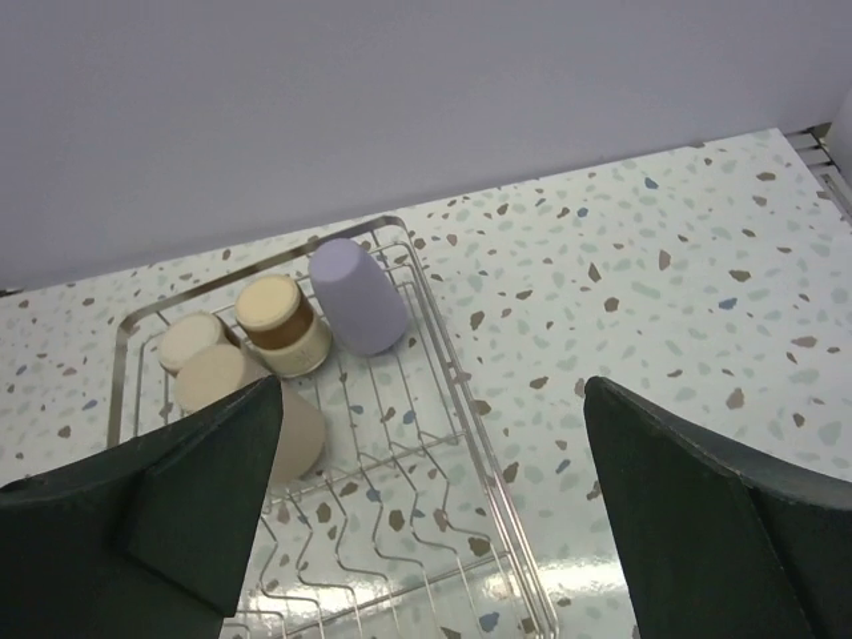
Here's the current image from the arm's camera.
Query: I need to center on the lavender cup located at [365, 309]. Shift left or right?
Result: left
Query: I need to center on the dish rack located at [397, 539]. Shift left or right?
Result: left
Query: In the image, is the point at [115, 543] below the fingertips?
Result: yes
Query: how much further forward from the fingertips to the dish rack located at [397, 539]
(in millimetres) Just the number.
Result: 68
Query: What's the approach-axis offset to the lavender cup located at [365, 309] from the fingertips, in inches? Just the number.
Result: 9.6
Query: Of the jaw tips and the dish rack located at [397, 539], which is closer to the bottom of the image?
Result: the dish rack located at [397, 539]
